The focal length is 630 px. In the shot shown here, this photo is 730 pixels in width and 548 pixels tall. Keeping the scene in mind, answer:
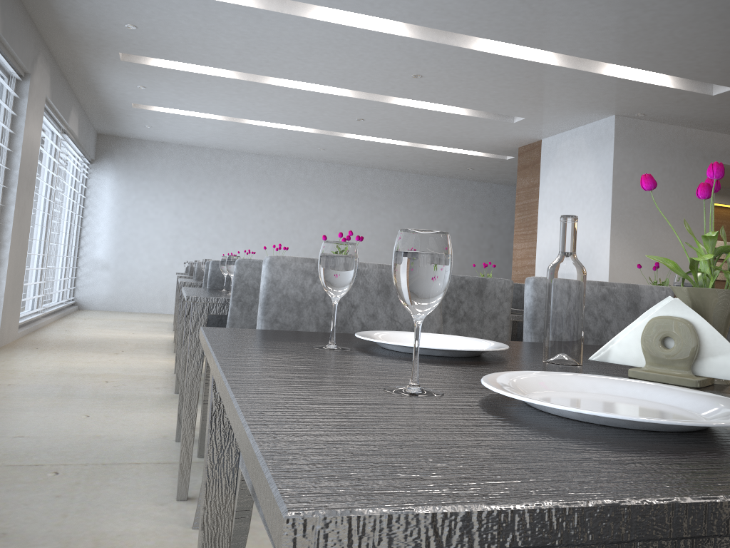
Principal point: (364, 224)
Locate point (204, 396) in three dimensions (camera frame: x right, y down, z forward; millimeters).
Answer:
(-619, 662, 2428)

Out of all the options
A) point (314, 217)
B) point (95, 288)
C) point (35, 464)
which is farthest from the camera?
point (314, 217)

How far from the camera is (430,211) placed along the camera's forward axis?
10473 mm

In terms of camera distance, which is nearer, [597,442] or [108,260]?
[597,442]

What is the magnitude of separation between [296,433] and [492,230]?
10.6m

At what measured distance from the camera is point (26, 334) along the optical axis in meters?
5.68

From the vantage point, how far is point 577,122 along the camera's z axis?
6.57 meters

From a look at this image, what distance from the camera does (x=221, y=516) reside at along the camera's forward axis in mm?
919

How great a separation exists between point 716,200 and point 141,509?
26.1 feet

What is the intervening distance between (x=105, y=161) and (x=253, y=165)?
6.89 ft

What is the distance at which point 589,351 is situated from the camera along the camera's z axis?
3.45ft

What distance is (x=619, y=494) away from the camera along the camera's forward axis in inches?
11.9

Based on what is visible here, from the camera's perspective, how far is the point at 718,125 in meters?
6.29

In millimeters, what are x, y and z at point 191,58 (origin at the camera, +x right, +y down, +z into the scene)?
(-1495, -1430, 5428)

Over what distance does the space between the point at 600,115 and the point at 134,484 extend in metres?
5.54

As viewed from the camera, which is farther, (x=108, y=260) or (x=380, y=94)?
(x=108, y=260)

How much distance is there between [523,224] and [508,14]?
3924mm

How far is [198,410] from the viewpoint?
10.5 ft

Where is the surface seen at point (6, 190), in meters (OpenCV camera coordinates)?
(-2.75, -0.26, 4.82)

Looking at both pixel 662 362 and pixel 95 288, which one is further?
pixel 95 288

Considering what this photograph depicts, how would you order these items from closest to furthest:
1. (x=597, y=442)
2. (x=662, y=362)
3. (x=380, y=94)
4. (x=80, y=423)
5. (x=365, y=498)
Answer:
(x=365, y=498)
(x=597, y=442)
(x=662, y=362)
(x=80, y=423)
(x=380, y=94)

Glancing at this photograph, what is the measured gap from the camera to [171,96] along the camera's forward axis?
6.73 m

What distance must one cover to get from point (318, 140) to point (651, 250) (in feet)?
14.2
